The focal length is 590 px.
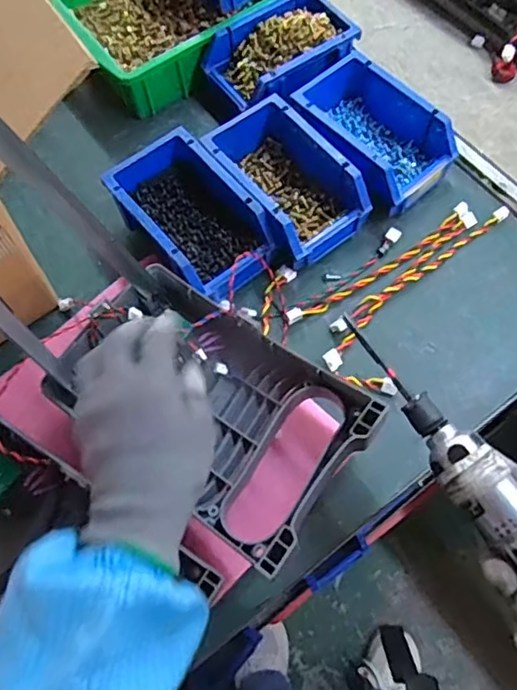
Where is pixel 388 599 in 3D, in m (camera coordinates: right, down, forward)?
(0.257, 0.500, 1.186)

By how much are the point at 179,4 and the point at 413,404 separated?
571mm

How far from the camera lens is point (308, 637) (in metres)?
1.162

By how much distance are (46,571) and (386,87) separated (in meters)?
0.555

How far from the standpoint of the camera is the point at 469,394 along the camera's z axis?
55.0cm

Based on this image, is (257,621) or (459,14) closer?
(459,14)

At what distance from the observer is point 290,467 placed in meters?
0.525

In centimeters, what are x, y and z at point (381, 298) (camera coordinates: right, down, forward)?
(12.4, -4.7, 58.7)

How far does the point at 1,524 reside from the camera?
0.502m

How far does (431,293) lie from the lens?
23.33 inches

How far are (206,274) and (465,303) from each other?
0.861 feet

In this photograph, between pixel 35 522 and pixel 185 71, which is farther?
pixel 185 71

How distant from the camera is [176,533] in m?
0.349

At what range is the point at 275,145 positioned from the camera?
2.114 feet

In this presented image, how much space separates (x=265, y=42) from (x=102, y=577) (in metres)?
0.575

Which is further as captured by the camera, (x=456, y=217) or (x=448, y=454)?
(x=456, y=217)

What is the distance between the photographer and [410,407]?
406 millimetres

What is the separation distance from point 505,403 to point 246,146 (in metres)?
0.374

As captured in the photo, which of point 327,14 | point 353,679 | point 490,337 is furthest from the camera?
point 353,679

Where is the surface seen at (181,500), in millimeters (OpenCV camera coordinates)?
(-45, 91, 355)

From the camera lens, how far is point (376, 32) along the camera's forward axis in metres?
0.750

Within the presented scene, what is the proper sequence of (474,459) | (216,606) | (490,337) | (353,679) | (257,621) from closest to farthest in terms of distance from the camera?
(474,459), (216,606), (490,337), (257,621), (353,679)

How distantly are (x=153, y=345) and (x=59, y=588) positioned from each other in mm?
151
